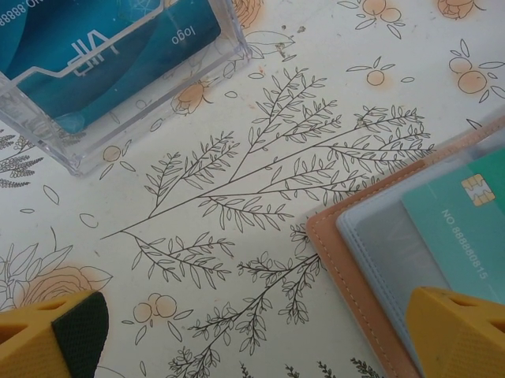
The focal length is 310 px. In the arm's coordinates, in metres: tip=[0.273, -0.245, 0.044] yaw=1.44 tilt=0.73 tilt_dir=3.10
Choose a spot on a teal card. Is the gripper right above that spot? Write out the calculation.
Teal card: pixel (456, 212)
Where the gripper would land: (263, 297)
Gap right in the picture ≈ 0.076 m
Gap up in the picture ≈ 0.031 m
Picture right, in the arm's axes = (cos(yaw), sin(yaw)) = (cos(1.44), sin(1.44)) = (0.130, 0.991)
Picture up, in the arm's axes = (-sin(yaw), cos(yaw)) = (-0.991, 0.130)
Move = gap right × picture right + gap up × picture up = 0.076 × (0.130, 0.991) + 0.031 × (-0.991, 0.130) = (-0.021, 0.079) m
Goal = tip + move = (0.273, -0.245) + (-0.021, 0.079) = (0.252, -0.166) m
Length of the move = √((-0.021)² + 0.079²) = 0.082 m
Lined up (within 0.02 m)? 0.082 ≥ 0.02, so no
